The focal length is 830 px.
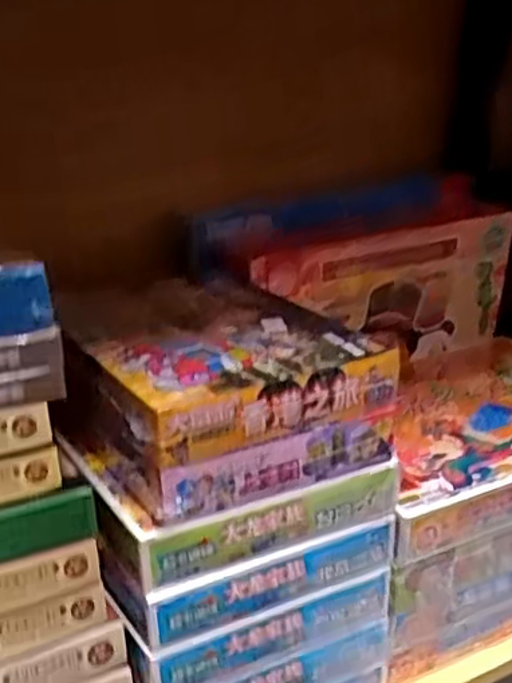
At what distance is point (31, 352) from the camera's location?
35.3 centimetres

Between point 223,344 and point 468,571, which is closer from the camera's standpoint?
point 223,344

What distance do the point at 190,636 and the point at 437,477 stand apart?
19.1 cm

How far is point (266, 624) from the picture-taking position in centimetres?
44.0

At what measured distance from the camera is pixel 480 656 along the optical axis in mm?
559

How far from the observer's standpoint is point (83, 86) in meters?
0.63

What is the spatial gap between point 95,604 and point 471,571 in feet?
0.82

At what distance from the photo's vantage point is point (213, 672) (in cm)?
42.9

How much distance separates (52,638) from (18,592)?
3.4cm

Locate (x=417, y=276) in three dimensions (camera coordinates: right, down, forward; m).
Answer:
(0.129, -0.049, 0.684)

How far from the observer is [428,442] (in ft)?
1.85

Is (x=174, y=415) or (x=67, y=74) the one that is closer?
(x=174, y=415)

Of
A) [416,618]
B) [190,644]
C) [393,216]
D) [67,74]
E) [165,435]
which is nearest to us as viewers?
[165,435]

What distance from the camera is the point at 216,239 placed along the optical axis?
625 mm

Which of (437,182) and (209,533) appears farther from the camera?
(437,182)

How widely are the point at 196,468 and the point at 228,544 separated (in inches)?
2.01

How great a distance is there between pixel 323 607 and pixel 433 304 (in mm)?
321

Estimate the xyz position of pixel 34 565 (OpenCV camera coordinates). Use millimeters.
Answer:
(-106, 107, 377)

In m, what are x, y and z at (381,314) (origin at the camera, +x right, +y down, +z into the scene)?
(0.099, -0.020, 0.675)

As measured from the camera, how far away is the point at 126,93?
2.135 ft

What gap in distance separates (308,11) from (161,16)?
0.545ft

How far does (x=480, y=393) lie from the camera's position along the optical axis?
654mm

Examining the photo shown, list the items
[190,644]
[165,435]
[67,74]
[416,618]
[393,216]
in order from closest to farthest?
[165,435], [190,644], [416,618], [67,74], [393,216]
